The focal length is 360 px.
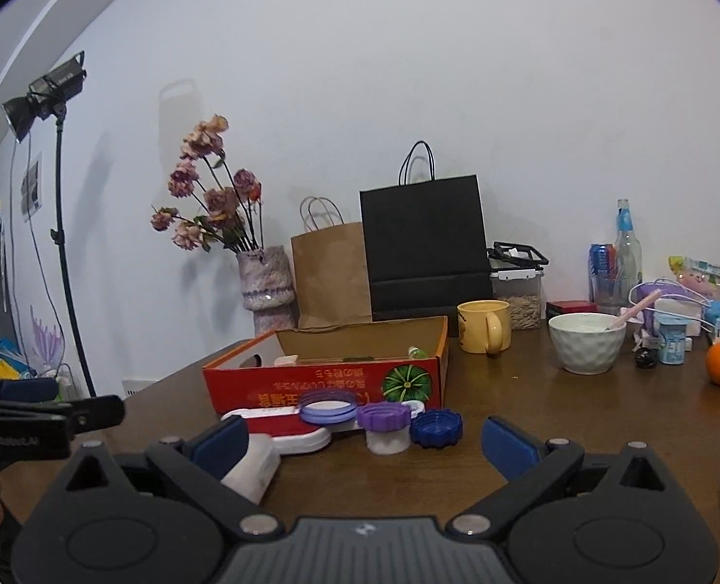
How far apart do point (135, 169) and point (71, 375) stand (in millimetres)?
1205

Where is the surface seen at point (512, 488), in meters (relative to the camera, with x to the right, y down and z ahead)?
(0.032, 0.040, 0.062)

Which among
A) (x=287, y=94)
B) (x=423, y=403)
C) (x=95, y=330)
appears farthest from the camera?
(x=95, y=330)

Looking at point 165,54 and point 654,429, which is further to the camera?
point 165,54

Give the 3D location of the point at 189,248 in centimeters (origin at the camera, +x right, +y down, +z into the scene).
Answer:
(-40.5, -11.3, 79.6)

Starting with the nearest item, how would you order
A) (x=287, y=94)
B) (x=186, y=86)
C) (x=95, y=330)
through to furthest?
1. (x=287, y=94)
2. (x=186, y=86)
3. (x=95, y=330)

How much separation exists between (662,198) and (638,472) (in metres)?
0.898

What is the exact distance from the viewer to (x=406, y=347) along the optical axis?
2.021 feet

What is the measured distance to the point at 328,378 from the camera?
0.416m

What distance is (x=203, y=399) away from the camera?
53.9 centimetres

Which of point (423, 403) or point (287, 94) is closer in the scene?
point (423, 403)

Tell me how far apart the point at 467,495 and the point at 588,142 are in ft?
2.623

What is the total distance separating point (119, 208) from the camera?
3.737ft

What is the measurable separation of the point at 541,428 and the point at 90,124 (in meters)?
1.870

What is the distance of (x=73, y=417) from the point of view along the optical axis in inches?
5.27

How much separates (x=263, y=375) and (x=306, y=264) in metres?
0.472

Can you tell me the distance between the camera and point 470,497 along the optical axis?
0.240 m

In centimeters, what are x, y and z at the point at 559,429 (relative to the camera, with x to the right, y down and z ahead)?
(20.3, 13.4, 30.7)

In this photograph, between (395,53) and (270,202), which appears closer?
(395,53)

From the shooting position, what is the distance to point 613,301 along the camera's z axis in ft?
1.933

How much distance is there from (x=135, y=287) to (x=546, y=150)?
136.6 centimetres

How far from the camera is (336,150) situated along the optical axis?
856 mm

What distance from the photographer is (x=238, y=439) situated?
113mm
